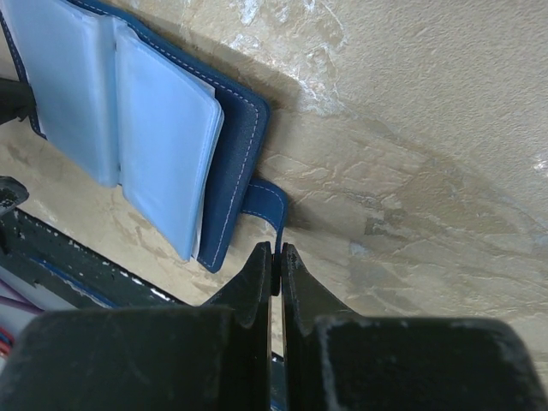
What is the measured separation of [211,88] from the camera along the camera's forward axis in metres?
0.13

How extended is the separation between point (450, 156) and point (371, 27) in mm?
50

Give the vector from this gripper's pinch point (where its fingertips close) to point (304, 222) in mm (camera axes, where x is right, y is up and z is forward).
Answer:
(13, 13, 10)

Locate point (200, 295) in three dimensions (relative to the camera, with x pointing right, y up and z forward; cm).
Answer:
(-5.7, -6.1, 24.0)

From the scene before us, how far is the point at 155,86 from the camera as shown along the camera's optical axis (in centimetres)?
13.9

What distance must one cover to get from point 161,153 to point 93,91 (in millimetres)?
43

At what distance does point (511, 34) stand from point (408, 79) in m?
0.03

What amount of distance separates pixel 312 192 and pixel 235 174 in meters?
0.03

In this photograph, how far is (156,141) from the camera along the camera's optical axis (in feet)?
0.51

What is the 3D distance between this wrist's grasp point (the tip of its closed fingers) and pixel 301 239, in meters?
0.02

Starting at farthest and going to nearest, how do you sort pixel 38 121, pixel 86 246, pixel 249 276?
pixel 86 246, pixel 38 121, pixel 249 276

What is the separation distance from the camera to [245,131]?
5.26 inches

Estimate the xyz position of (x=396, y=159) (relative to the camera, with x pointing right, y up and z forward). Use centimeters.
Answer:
(4.2, 1.9, 12.3)

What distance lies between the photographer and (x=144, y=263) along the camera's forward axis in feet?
0.83

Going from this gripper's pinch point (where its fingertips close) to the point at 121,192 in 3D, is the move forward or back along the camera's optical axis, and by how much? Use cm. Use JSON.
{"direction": "forward", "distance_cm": 6.6}

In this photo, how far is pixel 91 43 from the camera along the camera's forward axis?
14.1 centimetres

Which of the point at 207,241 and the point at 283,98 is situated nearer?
the point at 283,98

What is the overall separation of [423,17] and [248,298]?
93mm

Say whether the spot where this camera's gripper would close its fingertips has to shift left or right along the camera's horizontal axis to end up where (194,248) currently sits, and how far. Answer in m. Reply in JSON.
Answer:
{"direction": "left", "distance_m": 0.045}

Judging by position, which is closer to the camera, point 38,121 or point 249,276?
point 249,276

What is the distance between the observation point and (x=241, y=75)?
13.3cm

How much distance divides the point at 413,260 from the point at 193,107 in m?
0.11

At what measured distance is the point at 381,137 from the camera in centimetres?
12.1

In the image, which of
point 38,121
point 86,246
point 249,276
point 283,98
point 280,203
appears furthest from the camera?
point 86,246

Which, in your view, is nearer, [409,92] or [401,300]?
[409,92]

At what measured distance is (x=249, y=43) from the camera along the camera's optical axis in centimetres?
12.4

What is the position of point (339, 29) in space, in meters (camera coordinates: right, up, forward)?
(0.019, 0.059, 0.108)
